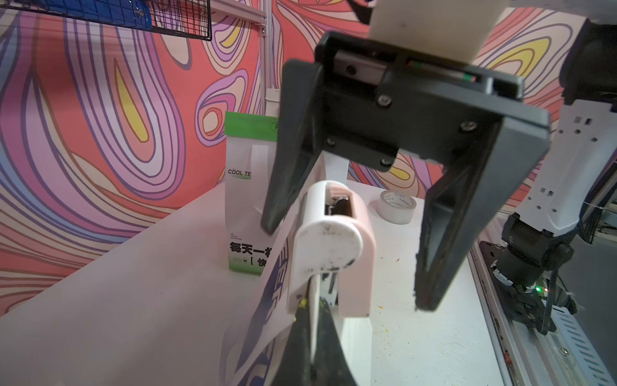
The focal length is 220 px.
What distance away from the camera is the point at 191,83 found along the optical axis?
1.814 feet

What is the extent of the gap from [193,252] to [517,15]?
34.97 inches

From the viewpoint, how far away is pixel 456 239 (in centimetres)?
9.3

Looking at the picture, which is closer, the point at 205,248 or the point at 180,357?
the point at 180,357

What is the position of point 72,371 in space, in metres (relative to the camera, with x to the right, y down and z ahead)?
(-0.306, 0.218, 0.277)

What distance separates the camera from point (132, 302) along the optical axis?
13.98 inches

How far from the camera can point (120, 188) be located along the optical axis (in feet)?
1.493

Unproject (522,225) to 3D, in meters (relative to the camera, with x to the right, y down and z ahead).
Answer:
(0.386, 0.060, 0.392)

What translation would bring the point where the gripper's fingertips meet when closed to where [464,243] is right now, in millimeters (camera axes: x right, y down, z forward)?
(66, -29, -2)

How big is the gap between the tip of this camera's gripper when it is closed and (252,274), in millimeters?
357

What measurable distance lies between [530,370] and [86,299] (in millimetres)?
696

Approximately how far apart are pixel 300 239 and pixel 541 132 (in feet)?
0.356

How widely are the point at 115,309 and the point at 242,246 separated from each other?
8.38 inches

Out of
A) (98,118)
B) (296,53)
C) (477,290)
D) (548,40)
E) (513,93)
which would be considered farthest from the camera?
(296,53)

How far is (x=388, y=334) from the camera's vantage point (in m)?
0.343

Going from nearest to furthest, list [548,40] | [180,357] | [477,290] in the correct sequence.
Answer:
[180,357] → [477,290] → [548,40]

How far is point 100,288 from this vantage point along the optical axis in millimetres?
372

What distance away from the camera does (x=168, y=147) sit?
1.746 feet

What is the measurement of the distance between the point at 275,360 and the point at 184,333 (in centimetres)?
28.9

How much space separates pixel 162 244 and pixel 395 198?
0.591 metres

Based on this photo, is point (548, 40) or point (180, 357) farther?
point (548, 40)

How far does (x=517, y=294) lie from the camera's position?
0.409m

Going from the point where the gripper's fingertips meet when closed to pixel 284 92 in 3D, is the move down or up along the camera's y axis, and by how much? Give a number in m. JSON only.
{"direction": "up", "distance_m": 0.097}

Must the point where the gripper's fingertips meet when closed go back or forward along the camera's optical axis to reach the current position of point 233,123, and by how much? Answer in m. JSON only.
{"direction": "forward", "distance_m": 0.235}

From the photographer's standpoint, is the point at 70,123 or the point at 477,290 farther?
the point at 477,290

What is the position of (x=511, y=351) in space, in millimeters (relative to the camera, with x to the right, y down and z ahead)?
(316, 237, 338)

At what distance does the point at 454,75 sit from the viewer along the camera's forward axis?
0.349 ft
